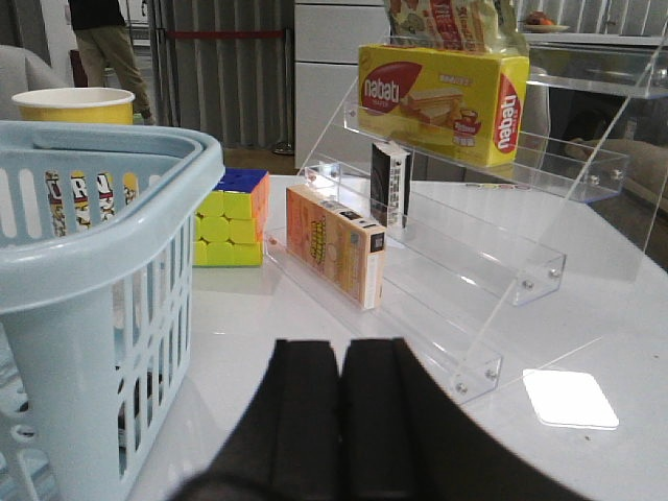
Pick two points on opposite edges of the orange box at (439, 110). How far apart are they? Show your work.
Physical size ≈ 9.1 cm
Opposite edges: (436, 152), (445, 50)
Size in the image = √((445 − 436)² + (152 − 50)²) = 102 px
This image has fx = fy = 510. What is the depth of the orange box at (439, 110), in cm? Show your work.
Depth = focal length × physical size ÷ size in the image = 510 × 9.1 ÷ 102 = 45.5 cm
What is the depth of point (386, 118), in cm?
54.5
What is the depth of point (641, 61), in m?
0.374
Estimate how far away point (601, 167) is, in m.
0.379
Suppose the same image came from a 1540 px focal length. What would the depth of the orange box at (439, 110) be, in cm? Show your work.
Depth = focal length × physical size ÷ size in the image = 1540 × 9.1 ÷ 102 = 137.4 cm
